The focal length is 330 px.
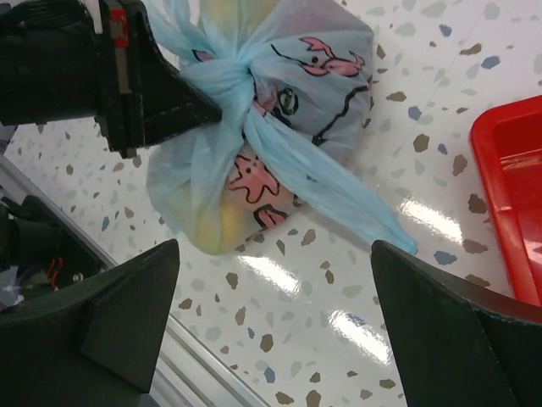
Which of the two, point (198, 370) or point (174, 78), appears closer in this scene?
point (174, 78)

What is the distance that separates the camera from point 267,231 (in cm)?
37.0

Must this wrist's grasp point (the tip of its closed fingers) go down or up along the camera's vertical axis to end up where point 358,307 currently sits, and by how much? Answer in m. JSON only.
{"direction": "down", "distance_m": 0.078}

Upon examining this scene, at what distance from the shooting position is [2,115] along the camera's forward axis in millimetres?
184

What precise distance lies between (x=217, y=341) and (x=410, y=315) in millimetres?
309

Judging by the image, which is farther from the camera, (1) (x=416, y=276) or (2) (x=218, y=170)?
(2) (x=218, y=170)

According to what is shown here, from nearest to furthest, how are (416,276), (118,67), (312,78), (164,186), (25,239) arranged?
(416,276), (118,67), (312,78), (164,186), (25,239)

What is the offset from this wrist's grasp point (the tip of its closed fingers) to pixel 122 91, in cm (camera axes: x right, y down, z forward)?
(-9.4, -9.0, 5.3)

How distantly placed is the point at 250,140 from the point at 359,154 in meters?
0.130

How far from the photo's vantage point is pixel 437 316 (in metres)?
0.088

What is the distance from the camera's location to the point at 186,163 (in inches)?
11.93

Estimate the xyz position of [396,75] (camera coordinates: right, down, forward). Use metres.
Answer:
(0.124, -0.140, 0.346)

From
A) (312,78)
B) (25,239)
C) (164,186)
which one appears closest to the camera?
(312,78)

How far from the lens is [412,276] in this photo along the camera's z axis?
0.105m

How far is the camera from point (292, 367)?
336mm

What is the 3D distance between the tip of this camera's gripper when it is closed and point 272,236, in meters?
0.218

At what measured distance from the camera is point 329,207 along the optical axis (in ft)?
0.878

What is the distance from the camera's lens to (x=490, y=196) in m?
0.229

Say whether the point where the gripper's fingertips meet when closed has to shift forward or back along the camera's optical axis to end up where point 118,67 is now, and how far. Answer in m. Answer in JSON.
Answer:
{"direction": "forward", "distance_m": 0.042}

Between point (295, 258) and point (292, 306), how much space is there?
0.050 metres

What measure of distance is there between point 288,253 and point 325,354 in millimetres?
107

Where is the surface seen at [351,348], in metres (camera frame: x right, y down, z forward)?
(0.070, 0.134, 0.319)

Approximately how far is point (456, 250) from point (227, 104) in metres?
0.239

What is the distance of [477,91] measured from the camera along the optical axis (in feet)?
1.033

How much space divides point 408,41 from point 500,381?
36.4 centimetres

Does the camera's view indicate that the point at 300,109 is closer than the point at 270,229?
Yes

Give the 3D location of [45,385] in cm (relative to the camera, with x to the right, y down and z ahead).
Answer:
(-4.6, 3.5, 6.5)
